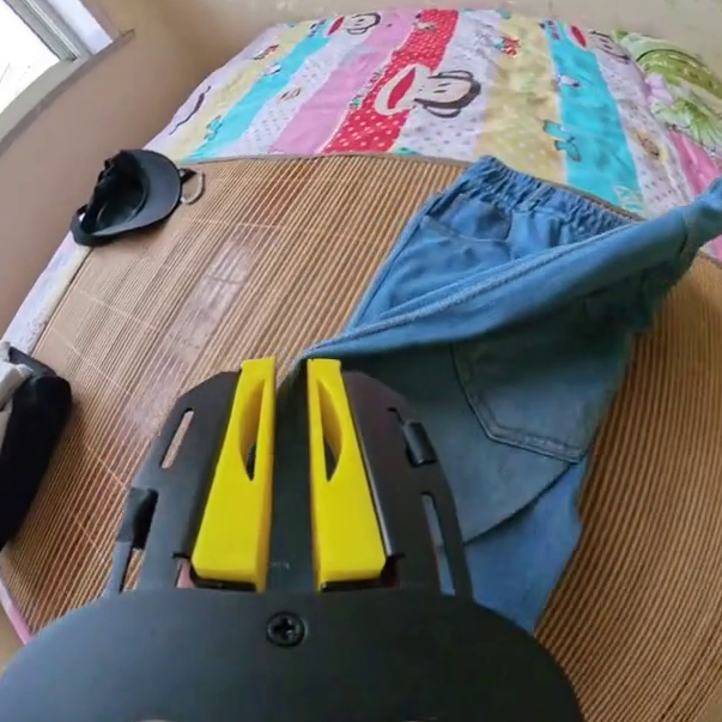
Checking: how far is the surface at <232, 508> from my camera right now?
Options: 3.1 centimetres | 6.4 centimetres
6.4 centimetres
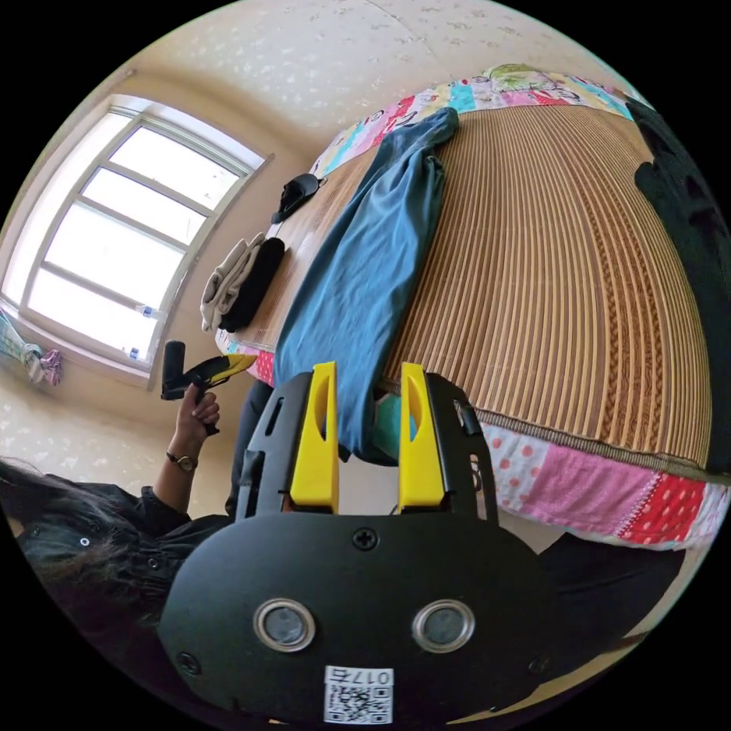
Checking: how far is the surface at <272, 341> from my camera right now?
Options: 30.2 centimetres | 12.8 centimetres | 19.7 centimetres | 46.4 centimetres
46.4 centimetres
